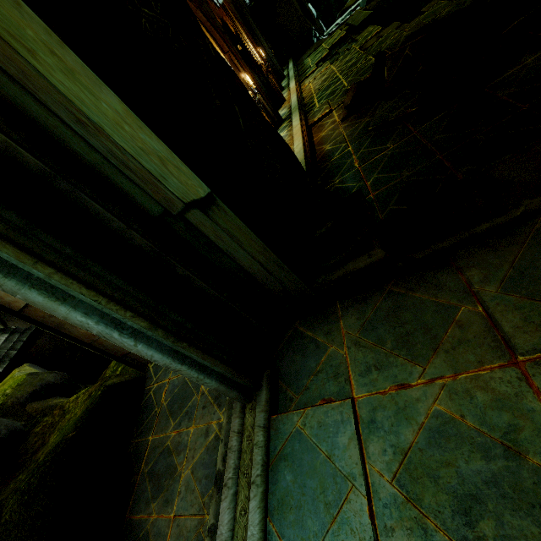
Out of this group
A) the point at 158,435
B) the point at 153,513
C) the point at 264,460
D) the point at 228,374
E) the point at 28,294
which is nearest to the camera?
the point at 28,294

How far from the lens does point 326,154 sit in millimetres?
7219

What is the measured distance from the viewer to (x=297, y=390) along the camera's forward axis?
2600 millimetres

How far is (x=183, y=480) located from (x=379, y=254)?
363cm

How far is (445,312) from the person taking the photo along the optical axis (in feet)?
7.03

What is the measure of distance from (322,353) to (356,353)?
1.20ft

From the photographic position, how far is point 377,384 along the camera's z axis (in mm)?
2146

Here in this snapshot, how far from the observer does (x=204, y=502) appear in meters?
3.06

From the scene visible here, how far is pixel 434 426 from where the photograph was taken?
5.80ft

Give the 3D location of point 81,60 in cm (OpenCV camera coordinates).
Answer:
(-105, -116, 150)

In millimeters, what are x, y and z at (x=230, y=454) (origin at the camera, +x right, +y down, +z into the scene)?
(-375, 1715, 2523)

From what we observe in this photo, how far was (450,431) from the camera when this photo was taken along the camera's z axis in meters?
1.70

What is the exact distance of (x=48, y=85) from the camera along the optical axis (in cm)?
159

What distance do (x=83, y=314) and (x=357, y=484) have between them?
2.17 meters

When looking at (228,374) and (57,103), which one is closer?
(57,103)

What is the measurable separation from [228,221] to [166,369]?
4222 millimetres

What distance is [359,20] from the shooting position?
44.2 feet

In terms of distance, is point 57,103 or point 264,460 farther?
point 264,460

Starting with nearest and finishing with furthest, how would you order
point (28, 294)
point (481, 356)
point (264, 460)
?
point (28, 294) < point (481, 356) < point (264, 460)

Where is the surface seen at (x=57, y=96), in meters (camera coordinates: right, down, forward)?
(-1.29, -1.05, 1.63)

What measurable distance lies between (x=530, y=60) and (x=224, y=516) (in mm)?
7383

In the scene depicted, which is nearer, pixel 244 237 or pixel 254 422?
pixel 244 237

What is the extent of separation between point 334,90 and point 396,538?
1195 centimetres
